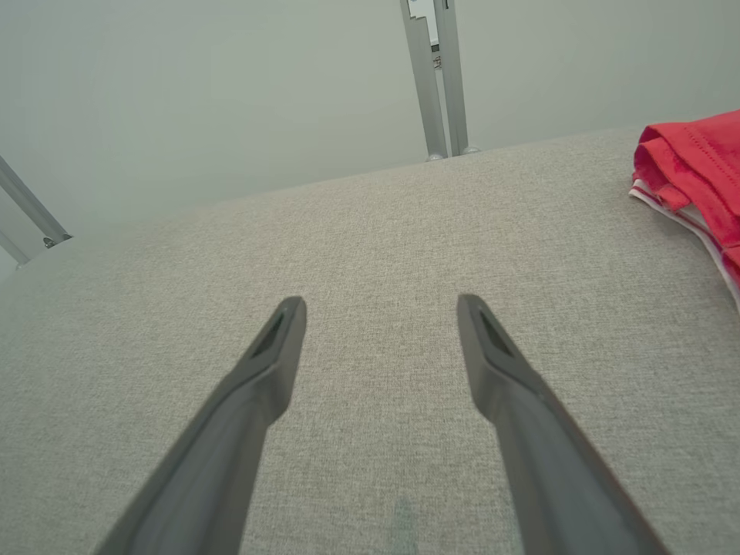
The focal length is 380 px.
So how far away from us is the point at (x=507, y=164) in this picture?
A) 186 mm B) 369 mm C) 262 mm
B) 369 mm
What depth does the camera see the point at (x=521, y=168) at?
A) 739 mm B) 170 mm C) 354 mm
C) 354 mm
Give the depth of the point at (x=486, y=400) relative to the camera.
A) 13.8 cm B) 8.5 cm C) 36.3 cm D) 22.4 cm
B) 8.5 cm
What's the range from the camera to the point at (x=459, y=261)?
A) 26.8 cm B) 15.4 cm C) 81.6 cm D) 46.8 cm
A) 26.8 cm
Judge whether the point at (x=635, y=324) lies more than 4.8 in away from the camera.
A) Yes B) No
A) Yes
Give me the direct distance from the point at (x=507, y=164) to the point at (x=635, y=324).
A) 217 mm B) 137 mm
A) 217 mm
